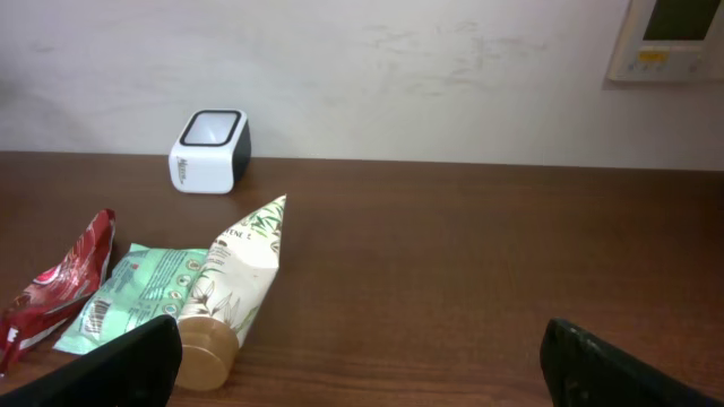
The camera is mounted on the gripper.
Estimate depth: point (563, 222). The depth is 46.4 cm.
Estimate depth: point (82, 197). The depth is 51.2 cm.
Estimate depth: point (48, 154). The depth is 64.9 cm.
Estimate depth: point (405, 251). The depth is 40.8 cm.
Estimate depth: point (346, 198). The depth is 51.3 cm.
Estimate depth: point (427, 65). The depth is 55.5 cm.
